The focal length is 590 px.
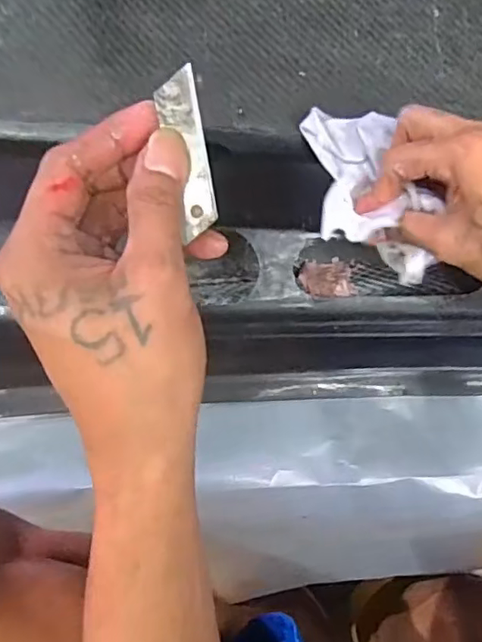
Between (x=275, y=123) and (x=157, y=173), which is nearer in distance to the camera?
(x=157, y=173)

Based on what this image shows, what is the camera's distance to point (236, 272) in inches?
17.19

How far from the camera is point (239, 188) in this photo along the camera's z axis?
0.489 metres

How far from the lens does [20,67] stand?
414 millimetres

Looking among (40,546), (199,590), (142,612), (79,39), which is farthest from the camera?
(79,39)

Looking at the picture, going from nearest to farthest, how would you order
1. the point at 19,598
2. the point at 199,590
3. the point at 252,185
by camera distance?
1. the point at 199,590
2. the point at 19,598
3. the point at 252,185

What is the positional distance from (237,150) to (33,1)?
6.50 inches

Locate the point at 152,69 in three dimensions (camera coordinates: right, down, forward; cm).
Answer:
(-6.2, -17.9, 43.4)

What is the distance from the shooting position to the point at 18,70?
41.4cm

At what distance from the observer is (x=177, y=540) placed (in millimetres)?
230

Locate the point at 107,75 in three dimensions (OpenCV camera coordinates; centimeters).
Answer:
(-9.2, -17.0, 42.4)

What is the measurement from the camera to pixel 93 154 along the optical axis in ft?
0.792

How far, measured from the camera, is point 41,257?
0.218m

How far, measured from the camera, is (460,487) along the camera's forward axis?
0.422m

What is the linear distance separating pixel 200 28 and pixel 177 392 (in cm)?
32.9

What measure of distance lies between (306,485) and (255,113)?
272 millimetres

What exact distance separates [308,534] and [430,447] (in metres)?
0.116

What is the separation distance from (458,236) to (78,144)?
19.9 centimetres

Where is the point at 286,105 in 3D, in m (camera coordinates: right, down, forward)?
(0.034, -0.158, 0.441)

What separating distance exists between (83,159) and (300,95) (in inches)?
9.96

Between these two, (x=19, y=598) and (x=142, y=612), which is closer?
(x=142, y=612)

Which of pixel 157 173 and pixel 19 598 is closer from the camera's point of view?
pixel 157 173

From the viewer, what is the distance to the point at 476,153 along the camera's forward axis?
304 mm
